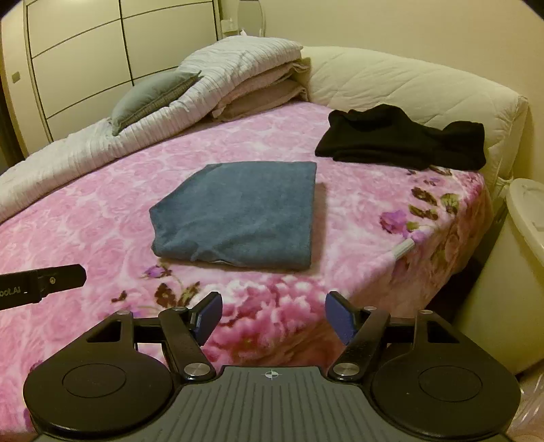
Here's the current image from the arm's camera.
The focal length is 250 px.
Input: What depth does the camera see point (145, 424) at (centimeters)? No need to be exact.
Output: 4
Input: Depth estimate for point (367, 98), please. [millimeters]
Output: 777
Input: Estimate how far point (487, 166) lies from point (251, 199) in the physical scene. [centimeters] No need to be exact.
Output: 64
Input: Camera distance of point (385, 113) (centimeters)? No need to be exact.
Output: 57
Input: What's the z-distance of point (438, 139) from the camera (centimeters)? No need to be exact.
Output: 51
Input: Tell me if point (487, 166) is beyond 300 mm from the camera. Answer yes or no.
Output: yes
